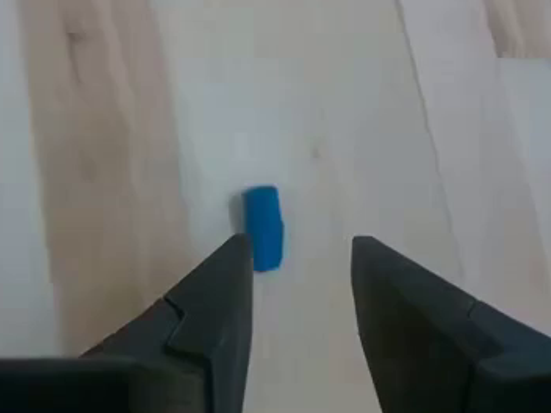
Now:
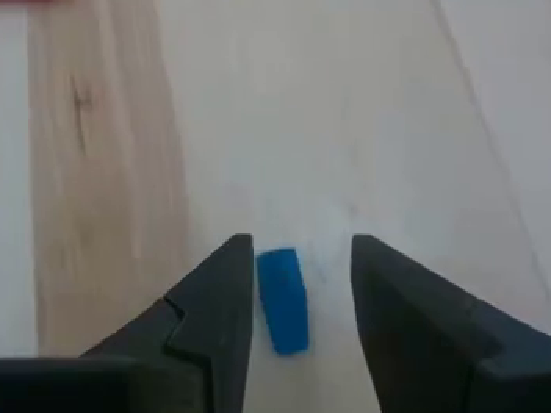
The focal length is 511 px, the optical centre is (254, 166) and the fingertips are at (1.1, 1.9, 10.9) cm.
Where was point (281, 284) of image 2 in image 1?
[264, 215]
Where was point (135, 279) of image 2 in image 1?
[135, 208]
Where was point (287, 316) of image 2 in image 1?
[267, 242]
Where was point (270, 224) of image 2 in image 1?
[250, 161]
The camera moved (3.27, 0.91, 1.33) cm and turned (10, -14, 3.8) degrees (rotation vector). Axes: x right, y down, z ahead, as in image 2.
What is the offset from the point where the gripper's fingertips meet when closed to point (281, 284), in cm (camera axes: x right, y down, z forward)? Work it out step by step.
Same point in image 1: (264, 215)
Lens distortion: small
With the camera's turn undone = (264, 215) rotated by (-10, 14, -3.8) degrees = (401, 306)
Disparity in x = 401 - 281 = 120 px
Pixels from centre = 401 - 254 = 147 px
Depth = (focal length * move right - pixels from centre * move ahead) / disparity = (511 * 3.27 - 147 * 1.33) / 120 = (1670.97 - 195.51) / 120 = 1475.46 / 120 = 12.3 cm
Right of the camera = (x - centre x) * depth / focal length = (281 - 254) * 12.3 / 511 = 0.6 cm
Down from the camera = (y - centre y) * depth / focal length = (284 - 166) * 12.3 / 511 = 2.8 cm
From the fingertips = (right, down, depth) - fingertips = (0.6, 2.8, 12.3) - (1.1, 1.9, 10.9) = (-0.5, 0.9, 1.4) cm
Would closing now pinch that exact spot? maybe
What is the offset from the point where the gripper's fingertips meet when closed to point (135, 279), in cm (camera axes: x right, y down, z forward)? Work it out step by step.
Same point in image 1: (135, 208)
Lens distortion: small
With the camera's turn undone = (135, 208) rotated by (-10, 14, -3.8) degrees = (267, 302)
Disparity in x = 267 - 135 = 132 px
Pixels from centre = 267 - 254 = 13 px
Depth = (focal length * move right - pixels from centre * move ahead) / disparity = (511 * 3.27 - 13 * 1.33) / 132 = (1670.97 - 17.29) / 132 = 1653.68 / 132 = 12.5 cm
Right of the camera = (x - centre x) * depth / focal length = (135 - 254) * 12.5 / 511 = -2.9 cm
Down from the camera = (y - centre y) * depth / focal length = (279 - 166) * 12.5 / 511 = 2.8 cm
From the fingertips = (right, down, depth) - fingertips = (-2.9, 2.8, 12.5) - (1.1, 1.9, 10.9) = (-4.0, 0.9, 1.6) cm
Would closing now pinch that exact spot? maybe
